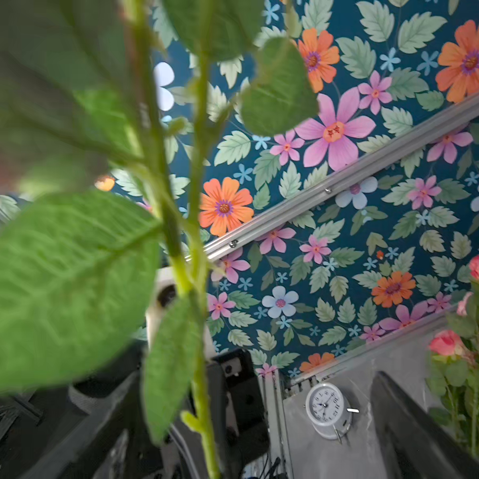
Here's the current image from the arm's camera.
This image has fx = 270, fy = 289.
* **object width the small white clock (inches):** 3
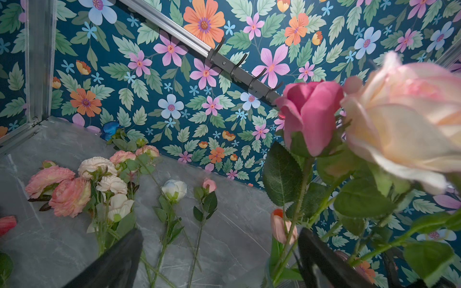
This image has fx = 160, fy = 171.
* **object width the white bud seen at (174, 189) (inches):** 3
